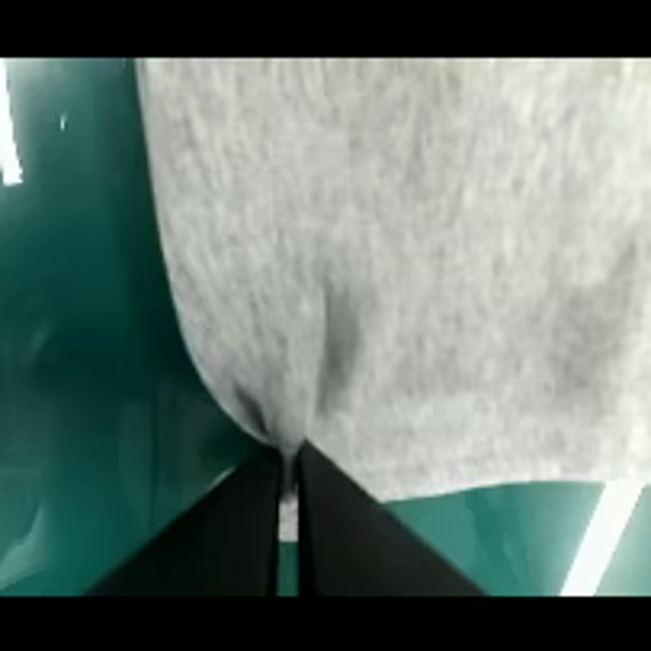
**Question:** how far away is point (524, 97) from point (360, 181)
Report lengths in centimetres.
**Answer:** 3.2

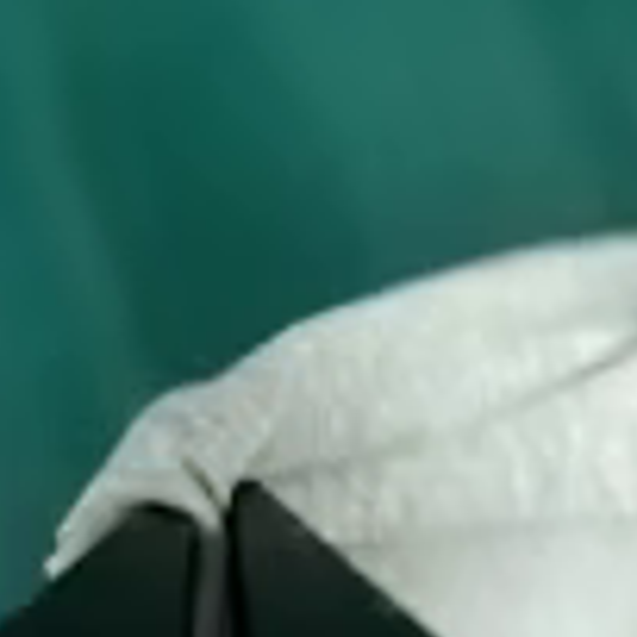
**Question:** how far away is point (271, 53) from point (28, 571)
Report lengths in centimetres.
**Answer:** 20.9

